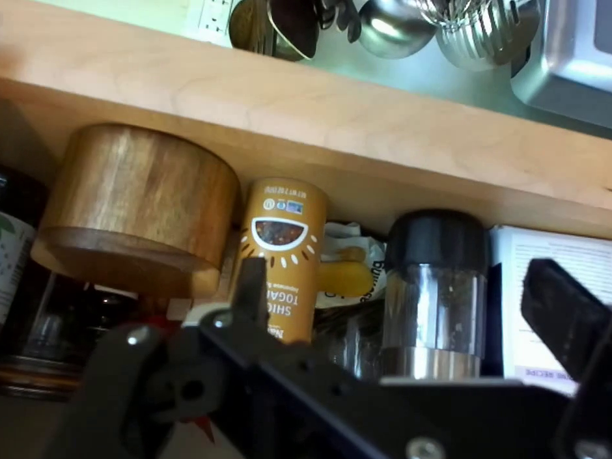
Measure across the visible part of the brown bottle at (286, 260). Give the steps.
True span ≈ 4.4 cm
Edge pixels: (239, 255), (319, 264)
Span in the image = √((319 − 239)² + (264 − 255)²) = 81 px
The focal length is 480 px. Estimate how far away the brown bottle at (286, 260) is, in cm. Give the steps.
Distance = focal length × true span / span in the image = 480 × 4.4 / 81 = 26.1 cm
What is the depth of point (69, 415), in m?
0.084
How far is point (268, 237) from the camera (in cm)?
25.7
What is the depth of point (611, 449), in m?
0.069
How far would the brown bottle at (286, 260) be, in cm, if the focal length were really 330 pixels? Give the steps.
Distance = focal length × true span / span in the image = 330 × 4.4 / 81 = 17.9 cm
